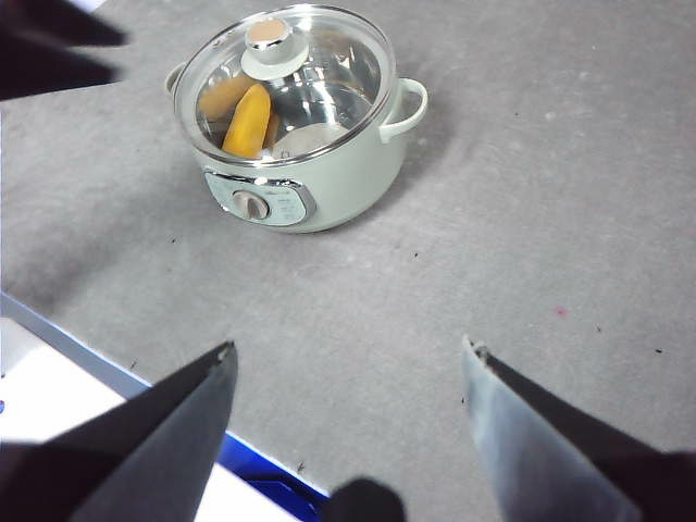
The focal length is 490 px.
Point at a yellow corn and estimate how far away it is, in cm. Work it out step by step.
Location: (245, 133)
Edges: (233, 115), (266, 126)
Size in the image = sqrt((266 - 233)^2 + (126 - 115)^2) = 35 px
Actual size: about 3.9 cm
Depth = focal length * actual size / size in the image = 490 * 3.9 / 35 = 54.6 cm
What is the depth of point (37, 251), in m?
0.618
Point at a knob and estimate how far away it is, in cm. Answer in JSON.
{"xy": [252, 206], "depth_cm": 49.9}
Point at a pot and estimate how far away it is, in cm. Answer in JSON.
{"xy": [288, 102], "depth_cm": 60.4}
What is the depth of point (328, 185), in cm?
49.2
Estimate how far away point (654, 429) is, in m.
0.424
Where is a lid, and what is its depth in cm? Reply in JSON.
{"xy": [296, 78], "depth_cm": 57.9}
